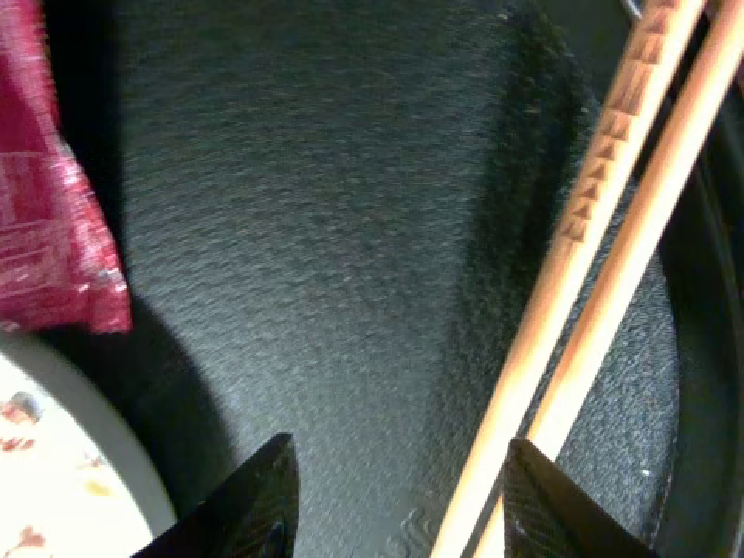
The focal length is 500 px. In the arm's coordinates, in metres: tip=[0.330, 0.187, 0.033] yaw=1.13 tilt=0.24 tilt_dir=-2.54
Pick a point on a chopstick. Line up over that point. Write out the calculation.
Chopstick: pixel (684, 134)
Spot straight below the gripper: (424, 366)
Offset right in the picture ≈ 0.046 m
Offset up in the picture ≈ 0.059 m
Picture right, in the arm's axes = (cos(yaw), sin(yaw)) = (cos(1.13), sin(1.13)) = (0.427, 0.904)
Picture up, in the arm's axes = (-sin(yaw), cos(yaw)) = (-0.904, 0.427)
Move = offset right · picture right + offset up · picture up = 0.046 · (0.427, 0.904) + 0.059 · (-0.904, 0.427) = (-0.034, 0.067) m
Goal = tip + move = (0.330, 0.187) + (-0.034, 0.067) = (0.296, 0.254) m
Distance to move = √((-0.034)² + 0.067²) = 0.075 m
Lined up already (within 0.02 m)? 0.075 ≥ 0.02, so no
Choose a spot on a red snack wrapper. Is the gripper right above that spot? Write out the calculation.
Red snack wrapper: pixel (41, 254)
Spot straight below the gripper: (424, 366)
Offset right in the picture ≈ -0.097 m
Offset up in the picture ≈ 0.028 m
Picture right, in the arm's axes = (cos(yaw), sin(yaw)) = (cos(1.13), sin(1.13)) = (0.427, 0.904)
Picture up, in the arm's axes = (-sin(yaw), cos(yaw)) = (-0.904, 0.427)
Move = offset right · picture right + offset up · picture up = -0.097 · (0.427, 0.904) + 0.028 · (-0.904, 0.427) = (-0.067, -0.076) m
Goal = tip + move = (0.330, 0.187) + (-0.067, -0.076) = (0.263, 0.111) m
Distance to move = √((-0.067)² + (-0.076)²) = 0.101 m
Lined up (within 0.02 m)? 0.101 ≥ 0.02, so no
